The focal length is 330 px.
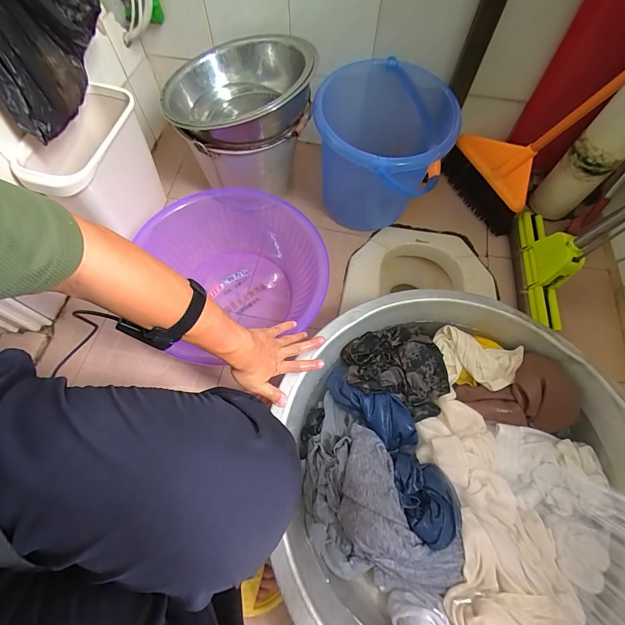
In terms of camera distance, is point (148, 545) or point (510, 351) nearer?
point (148, 545)

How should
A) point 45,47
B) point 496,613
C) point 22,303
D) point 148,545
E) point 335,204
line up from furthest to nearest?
point 335,204 > point 22,303 > point 45,47 > point 496,613 > point 148,545

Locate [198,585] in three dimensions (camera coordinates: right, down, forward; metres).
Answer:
(-0.073, 0.174, 0.210)

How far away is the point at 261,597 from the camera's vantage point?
54.8 centimetres

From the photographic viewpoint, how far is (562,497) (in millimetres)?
550

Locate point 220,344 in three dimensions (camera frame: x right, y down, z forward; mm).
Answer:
(-120, 42, 433)

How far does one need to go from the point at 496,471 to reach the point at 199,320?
53.9 centimetres

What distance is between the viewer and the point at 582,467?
1.829 feet

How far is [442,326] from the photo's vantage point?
692 mm

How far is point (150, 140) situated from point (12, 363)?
85.0 centimetres

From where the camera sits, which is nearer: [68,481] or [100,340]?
[68,481]

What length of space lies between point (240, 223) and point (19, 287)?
619 millimetres

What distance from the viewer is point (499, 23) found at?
2.168 ft

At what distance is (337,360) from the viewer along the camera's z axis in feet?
2.14

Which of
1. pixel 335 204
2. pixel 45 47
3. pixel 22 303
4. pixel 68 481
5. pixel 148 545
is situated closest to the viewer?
pixel 148 545

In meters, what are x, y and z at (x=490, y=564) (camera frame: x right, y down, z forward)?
(0.270, 0.382, 0.500)

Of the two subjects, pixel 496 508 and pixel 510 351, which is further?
pixel 510 351

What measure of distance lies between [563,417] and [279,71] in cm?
91.4

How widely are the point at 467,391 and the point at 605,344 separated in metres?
0.41

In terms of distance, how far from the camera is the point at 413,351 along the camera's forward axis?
64.9cm

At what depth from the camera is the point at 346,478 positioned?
20.74 inches

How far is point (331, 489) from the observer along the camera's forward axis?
21.51 inches

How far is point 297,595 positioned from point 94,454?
0.37m
